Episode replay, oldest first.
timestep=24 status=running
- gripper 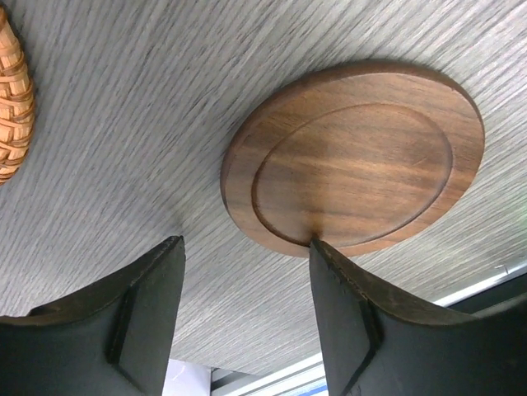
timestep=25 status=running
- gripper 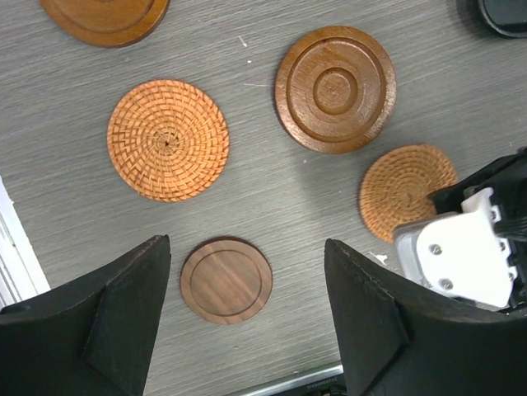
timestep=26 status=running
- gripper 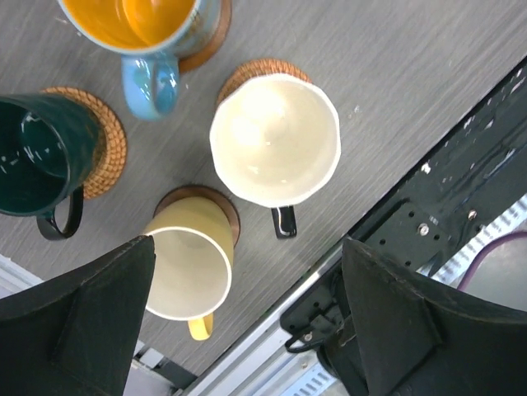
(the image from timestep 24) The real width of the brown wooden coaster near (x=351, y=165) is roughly 8.6 centimetres.
